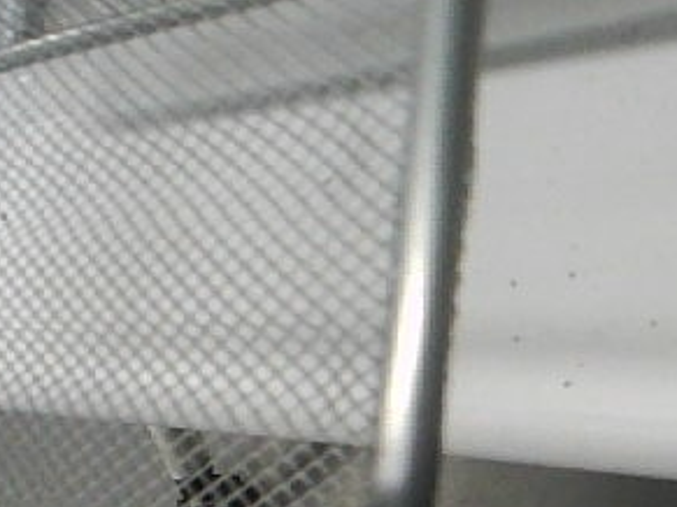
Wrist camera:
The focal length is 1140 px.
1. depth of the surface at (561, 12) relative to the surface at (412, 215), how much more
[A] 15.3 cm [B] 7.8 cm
[A] 15.3 cm
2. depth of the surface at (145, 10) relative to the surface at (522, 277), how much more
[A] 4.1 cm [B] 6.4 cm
[A] 4.1 cm
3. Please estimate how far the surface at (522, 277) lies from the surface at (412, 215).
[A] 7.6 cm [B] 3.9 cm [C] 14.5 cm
[C] 14.5 cm
